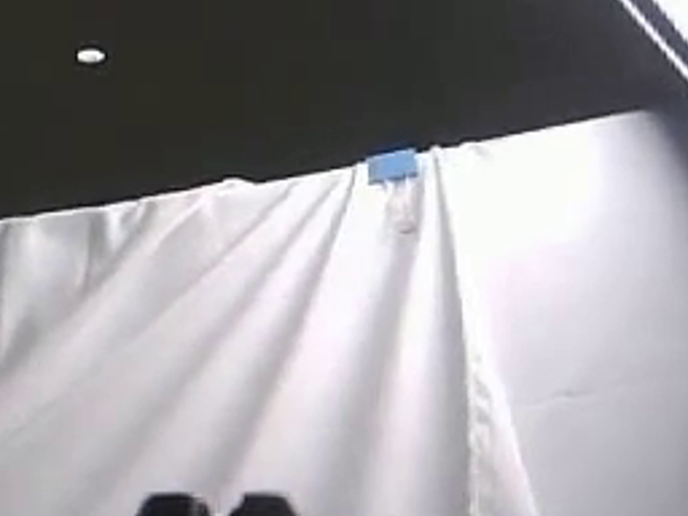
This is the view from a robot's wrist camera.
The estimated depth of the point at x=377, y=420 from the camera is 128.8 cm.
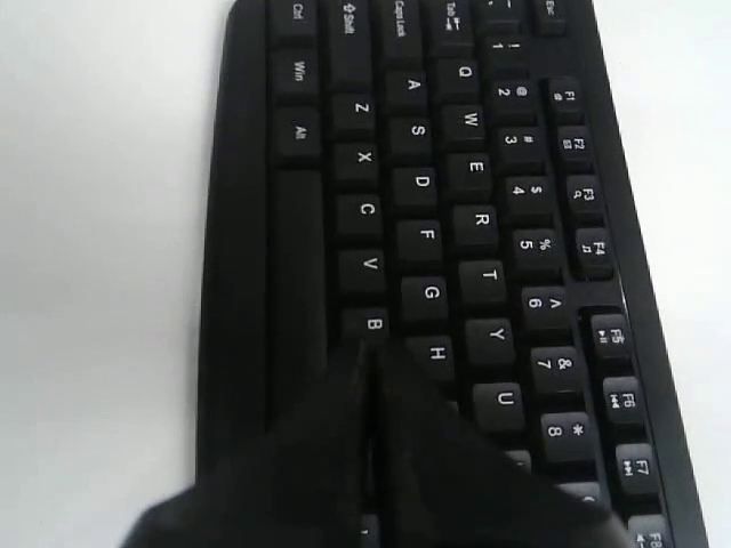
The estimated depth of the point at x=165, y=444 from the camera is 17.3 cm.
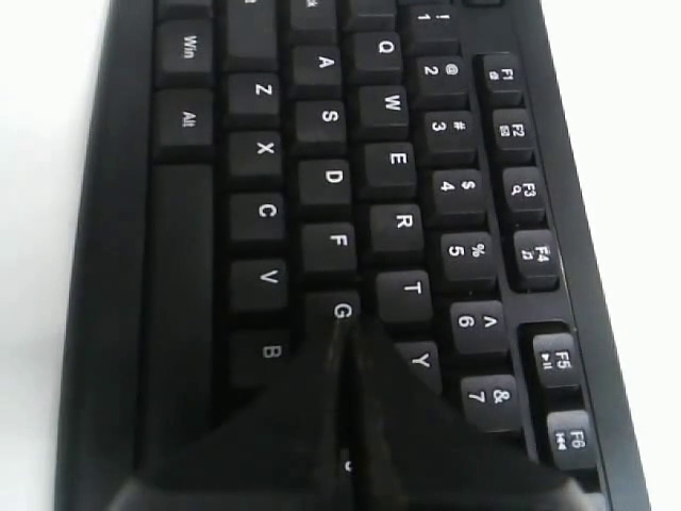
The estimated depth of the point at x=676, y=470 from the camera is 15.3 cm.
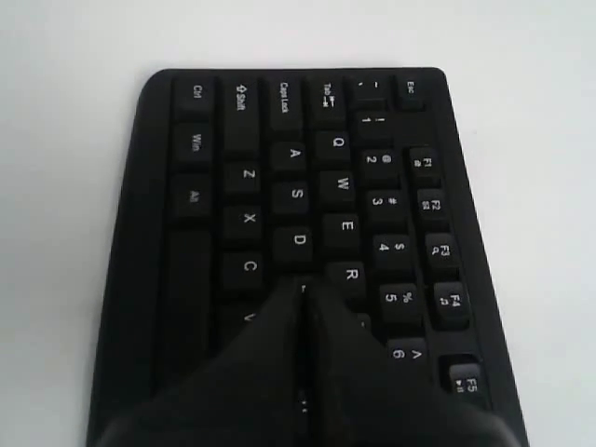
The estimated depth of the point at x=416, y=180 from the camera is 18.8 cm.
